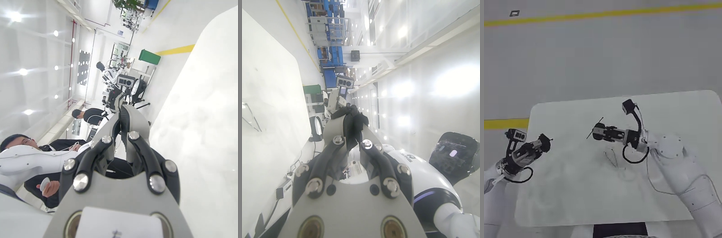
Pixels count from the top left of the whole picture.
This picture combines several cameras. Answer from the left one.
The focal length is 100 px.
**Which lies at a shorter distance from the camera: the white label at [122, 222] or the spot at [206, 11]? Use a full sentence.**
Measured from the camera, the closer of the white label at [122, 222] and the spot at [206, 11] is the white label at [122, 222].

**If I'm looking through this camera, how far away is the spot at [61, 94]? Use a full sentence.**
The spot at [61, 94] appears at a camera distance of 6.19m.

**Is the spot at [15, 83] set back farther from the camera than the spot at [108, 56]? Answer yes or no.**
no

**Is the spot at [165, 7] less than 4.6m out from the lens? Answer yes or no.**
yes

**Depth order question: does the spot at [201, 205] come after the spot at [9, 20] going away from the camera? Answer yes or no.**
no

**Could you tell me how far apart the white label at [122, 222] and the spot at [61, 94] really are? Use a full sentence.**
The segment joining the white label at [122, 222] and the spot at [61, 94] has a length of 7.31m.

